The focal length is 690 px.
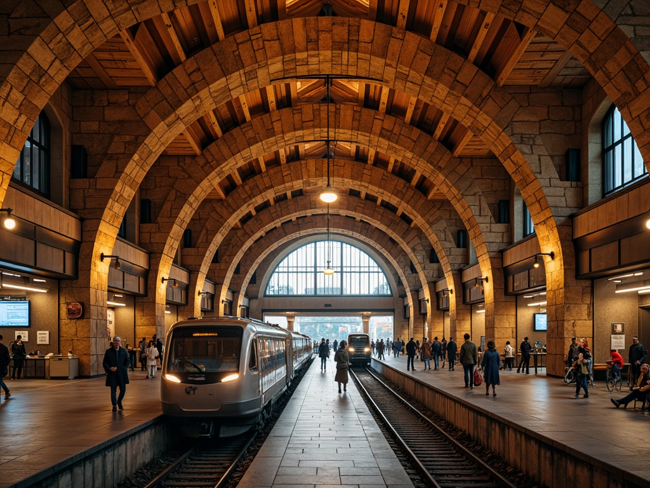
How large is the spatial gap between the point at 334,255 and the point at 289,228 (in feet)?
34.3

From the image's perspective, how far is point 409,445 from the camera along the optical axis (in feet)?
43.0

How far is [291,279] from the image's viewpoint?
5666 centimetres

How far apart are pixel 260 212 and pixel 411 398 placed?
1956cm

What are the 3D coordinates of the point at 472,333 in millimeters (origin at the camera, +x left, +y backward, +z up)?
(-6889, -32284, -4194)

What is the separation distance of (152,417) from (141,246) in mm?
15590

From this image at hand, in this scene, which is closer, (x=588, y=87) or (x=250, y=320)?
(x=250, y=320)

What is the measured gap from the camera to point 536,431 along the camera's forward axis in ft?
31.0

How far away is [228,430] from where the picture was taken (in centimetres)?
1304

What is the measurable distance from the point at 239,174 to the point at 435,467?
2369cm

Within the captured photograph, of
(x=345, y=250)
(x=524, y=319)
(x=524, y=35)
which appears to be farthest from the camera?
(x=345, y=250)

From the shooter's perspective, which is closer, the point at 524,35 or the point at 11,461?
the point at 11,461

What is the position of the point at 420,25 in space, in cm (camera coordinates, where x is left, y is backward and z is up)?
(-255, -1843, 582)

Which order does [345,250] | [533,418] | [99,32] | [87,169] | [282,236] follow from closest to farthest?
1. [533,418]
2. [99,32]
3. [87,169]
4. [282,236]
5. [345,250]

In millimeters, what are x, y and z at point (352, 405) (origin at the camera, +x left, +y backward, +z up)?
(-706, -17679, -4137)

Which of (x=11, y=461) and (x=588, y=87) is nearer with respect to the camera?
(x=11, y=461)

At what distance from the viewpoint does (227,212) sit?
32833mm

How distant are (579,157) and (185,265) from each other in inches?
767

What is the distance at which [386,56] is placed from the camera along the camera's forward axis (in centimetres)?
1842

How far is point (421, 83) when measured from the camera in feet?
63.0

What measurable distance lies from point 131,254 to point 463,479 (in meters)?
16.8

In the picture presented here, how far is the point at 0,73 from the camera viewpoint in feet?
42.3

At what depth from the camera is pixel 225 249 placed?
40385 mm
